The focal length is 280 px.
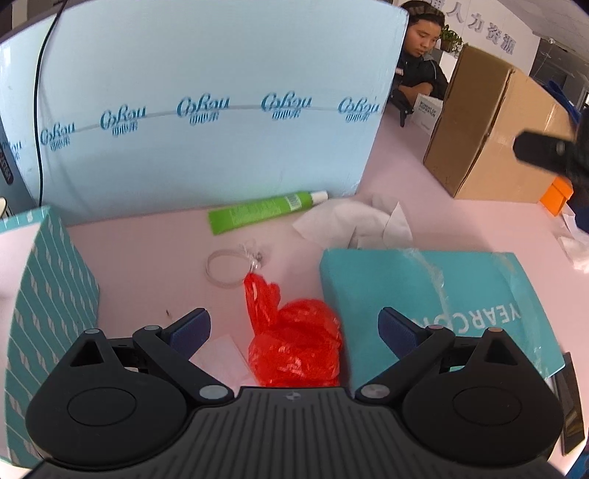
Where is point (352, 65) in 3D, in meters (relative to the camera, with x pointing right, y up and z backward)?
(0.063, 0.191, -0.238)

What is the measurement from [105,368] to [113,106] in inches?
10.14

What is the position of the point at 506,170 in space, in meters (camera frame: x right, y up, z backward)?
(0.420, 0.151, -0.405)

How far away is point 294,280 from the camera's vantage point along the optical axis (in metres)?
0.286

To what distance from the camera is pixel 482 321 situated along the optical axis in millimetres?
236

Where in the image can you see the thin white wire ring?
(225, 269)

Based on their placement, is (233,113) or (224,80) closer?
(224,80)

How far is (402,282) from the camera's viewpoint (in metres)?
0.260

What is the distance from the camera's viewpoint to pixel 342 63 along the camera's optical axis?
0.771 ft

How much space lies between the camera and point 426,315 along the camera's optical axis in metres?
0.237

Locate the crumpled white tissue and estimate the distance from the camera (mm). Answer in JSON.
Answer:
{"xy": [350, 223], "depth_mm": 332}

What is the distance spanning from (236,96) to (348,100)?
0.401 ft

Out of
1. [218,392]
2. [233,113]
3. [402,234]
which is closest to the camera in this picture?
[218,392]

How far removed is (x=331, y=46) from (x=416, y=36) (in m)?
0.838

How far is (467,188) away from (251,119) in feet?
1.299

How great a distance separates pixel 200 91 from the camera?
0.225m

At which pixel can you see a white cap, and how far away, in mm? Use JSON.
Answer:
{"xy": [319, 197], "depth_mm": 356}

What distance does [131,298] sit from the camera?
24.3 cm

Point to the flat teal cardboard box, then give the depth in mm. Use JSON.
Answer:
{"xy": [423, 287], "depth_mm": 258}

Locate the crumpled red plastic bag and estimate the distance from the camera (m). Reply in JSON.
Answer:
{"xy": [295, 343], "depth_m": 0.171}

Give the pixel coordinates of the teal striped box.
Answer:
(52, 295)

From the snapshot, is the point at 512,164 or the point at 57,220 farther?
the point at 512,164

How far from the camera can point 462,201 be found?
0.445m
